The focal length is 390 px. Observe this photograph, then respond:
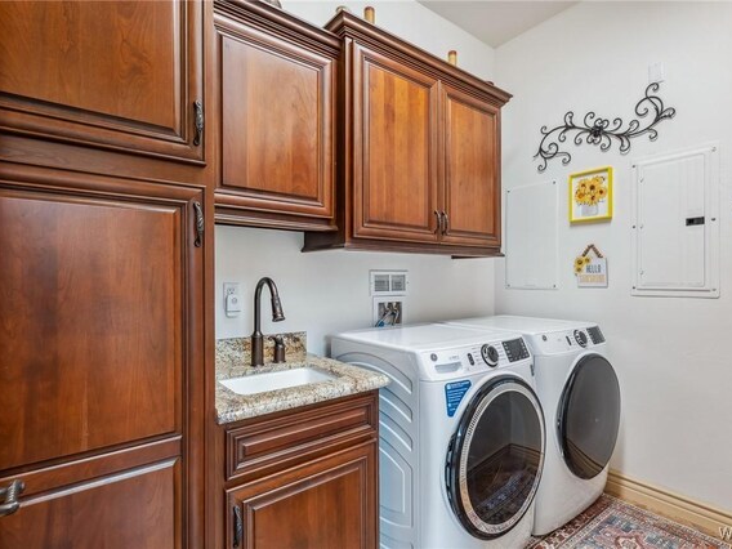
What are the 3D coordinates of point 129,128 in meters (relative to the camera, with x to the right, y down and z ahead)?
(-0.56, -0.35, 0.95)

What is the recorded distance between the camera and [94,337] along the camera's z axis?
0.91 meters

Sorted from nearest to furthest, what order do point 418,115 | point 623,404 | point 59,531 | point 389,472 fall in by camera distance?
point 59,531 < point 389,472 < point 418,115 < point 623,404

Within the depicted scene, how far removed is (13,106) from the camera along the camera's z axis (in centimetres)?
82

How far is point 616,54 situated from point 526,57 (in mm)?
628

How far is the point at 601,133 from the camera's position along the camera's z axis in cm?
232

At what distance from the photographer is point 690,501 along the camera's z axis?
1956mm

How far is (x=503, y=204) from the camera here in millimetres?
2874

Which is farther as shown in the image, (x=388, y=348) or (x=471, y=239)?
(x=471, y=239)

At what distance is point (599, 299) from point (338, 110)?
1885 millimetres

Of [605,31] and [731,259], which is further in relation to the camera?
[605,31]

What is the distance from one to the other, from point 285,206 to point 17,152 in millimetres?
794

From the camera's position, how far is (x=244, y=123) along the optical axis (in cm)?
141

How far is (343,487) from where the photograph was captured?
137 cm

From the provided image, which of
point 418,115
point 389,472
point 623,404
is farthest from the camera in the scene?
point 623,404

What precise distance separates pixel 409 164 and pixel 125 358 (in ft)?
4.56

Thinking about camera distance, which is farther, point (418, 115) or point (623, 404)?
point (623, 404)

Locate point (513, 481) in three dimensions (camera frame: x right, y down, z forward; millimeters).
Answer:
(642, 897, 1661)

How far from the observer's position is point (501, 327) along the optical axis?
2062 mm

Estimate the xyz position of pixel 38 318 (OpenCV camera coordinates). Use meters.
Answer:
(-0.70, 0.09, 0.85)

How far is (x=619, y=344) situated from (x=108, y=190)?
2550 mm

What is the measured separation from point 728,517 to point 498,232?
1.79m

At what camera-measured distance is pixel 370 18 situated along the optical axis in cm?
179
